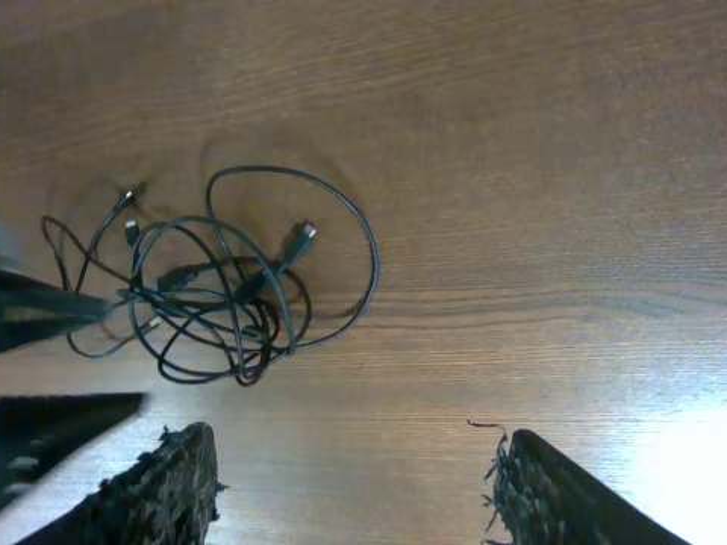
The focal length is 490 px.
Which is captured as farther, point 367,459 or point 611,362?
point 367,459

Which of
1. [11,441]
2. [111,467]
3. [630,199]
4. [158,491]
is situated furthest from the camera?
[111,467]

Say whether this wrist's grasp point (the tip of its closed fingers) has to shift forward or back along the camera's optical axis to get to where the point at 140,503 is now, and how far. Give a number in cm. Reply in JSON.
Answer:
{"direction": "back", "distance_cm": 3.0}

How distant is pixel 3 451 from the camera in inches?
7.51

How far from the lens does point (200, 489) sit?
0.286ft

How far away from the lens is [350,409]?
1.282 feet

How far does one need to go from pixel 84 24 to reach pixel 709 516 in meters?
0.598

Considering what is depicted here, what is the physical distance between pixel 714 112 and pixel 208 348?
15.71 inches

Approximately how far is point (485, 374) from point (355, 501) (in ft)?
0.513

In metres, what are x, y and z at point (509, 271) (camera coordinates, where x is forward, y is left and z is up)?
(0.341, -0.101, 0.001)

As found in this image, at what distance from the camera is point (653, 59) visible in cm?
29.8

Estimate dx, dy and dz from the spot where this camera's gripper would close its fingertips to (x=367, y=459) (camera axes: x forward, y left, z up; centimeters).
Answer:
(30.0, -0.3, -11.6)

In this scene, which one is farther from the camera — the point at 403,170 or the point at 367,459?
the point at 367,459

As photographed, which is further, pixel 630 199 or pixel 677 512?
pixel 677 512

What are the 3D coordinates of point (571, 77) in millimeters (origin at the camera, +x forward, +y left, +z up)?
(311, -133, 124)

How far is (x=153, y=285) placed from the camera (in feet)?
1.376

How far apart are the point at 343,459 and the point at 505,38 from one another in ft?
1.096

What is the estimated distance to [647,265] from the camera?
1.041 ft

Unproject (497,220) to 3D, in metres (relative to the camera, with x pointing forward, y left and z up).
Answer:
(0.337, -0.092, 0.036)

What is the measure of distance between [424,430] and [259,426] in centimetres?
14.1

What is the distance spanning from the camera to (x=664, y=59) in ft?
0.972

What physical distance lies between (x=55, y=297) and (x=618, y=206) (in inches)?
13.36

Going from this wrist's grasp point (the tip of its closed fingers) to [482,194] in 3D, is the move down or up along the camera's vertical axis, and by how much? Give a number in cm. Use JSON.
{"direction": "up", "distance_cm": 8.8}

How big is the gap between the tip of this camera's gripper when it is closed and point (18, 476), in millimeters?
186

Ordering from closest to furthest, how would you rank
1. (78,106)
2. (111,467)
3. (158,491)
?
(158,491) < (78,106) < (111,467)

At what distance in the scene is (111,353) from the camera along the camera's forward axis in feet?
1.459

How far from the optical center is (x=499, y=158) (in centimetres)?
33.0
